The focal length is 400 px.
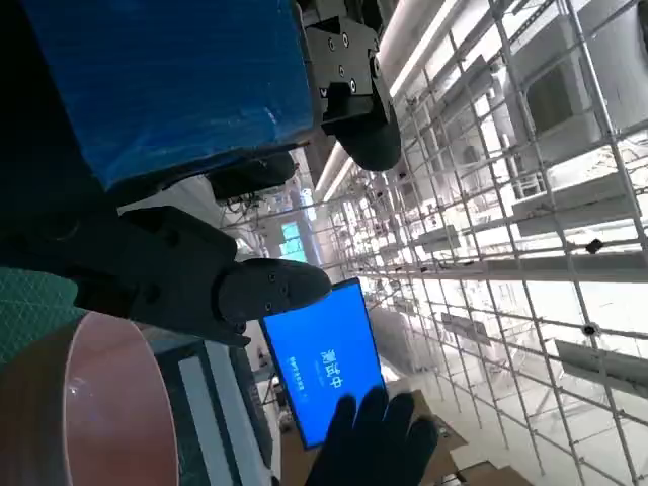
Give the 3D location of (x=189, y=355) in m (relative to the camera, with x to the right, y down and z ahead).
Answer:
(-0.323, 0.268, 0.963)

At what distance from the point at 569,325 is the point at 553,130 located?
5.496 feet

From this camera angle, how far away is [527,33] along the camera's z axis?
311.5 cm

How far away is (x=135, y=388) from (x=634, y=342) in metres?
3.64

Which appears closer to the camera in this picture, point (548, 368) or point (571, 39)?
point (571, 39)

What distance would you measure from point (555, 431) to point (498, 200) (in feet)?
7.74

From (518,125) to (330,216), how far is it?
9.758ft

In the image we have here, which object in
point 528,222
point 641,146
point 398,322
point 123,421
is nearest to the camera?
point 123,421

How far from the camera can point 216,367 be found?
102.1 centimetres

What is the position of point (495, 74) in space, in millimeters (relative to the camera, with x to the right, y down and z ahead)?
(1547, -1532, 3525)

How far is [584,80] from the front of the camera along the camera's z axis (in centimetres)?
273.2

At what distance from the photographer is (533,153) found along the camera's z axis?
11.031 feet

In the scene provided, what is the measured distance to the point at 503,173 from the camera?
3.78m

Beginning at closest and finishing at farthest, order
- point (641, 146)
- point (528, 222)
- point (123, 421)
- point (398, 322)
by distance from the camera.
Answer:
point (123, 421), point (641, 146), point (528, 222), point (398, 322)

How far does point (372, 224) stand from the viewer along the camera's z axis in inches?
240.34

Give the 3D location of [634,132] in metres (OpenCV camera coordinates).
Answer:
(1.982, -0.722, 2.500)

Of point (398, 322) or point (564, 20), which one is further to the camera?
point (398, 322)

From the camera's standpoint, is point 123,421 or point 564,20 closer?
point 123,421

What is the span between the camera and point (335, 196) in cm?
586.8

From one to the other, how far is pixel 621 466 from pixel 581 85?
3086mm

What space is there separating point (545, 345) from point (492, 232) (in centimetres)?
121.7

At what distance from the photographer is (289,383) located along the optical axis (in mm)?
1255

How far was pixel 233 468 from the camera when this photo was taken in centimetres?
105.6
